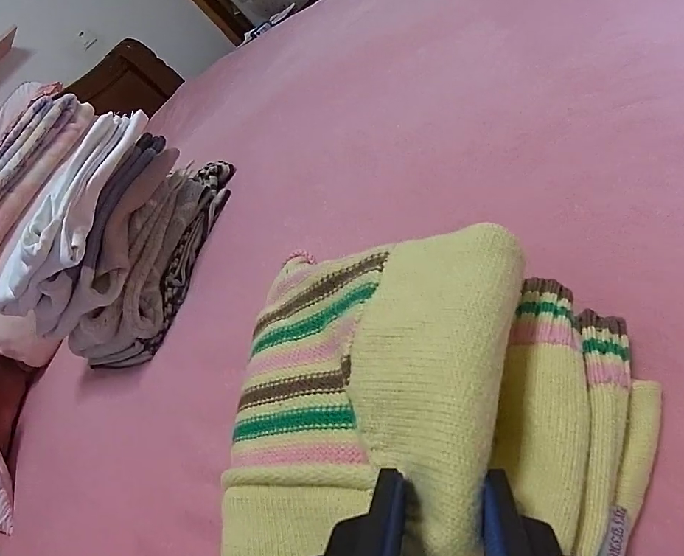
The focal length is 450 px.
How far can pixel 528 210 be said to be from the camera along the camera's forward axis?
0.776 feet

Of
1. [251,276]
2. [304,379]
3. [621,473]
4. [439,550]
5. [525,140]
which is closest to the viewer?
[439,550]

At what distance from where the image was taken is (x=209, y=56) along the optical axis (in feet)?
7.024

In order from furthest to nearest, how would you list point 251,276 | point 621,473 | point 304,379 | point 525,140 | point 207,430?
1. point 251,276
2. point 207,430
3. point 525,140
4. point 304,379
5. point 621,473

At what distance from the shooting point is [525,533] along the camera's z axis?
74 millimetres

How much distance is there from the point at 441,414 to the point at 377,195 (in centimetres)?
24.8

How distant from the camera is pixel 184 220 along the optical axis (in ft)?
1.736

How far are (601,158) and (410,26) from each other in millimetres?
461

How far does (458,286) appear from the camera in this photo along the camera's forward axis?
0.444 feet

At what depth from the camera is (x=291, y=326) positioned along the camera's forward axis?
0.199m

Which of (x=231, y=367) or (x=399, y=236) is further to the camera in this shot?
(x=231, y=367)

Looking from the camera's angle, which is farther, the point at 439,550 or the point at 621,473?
the point at 621,473

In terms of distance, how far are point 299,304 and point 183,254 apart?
1.241ft

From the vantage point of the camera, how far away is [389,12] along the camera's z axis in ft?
2.321

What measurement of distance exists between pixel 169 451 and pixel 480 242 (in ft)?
1.043

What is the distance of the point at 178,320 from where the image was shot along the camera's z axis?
1.571 ft

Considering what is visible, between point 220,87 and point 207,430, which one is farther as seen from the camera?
point 220,87

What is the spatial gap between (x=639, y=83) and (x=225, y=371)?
0.368m

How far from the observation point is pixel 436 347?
0.124 m

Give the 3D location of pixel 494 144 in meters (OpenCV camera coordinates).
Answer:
(0.099, -0.095, 0.290)

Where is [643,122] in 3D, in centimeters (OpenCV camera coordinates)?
(17.3, -10.5, 22.0)

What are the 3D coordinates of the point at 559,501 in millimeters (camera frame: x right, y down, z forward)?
(60, 62, 104)

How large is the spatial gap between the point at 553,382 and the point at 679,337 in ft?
0.247
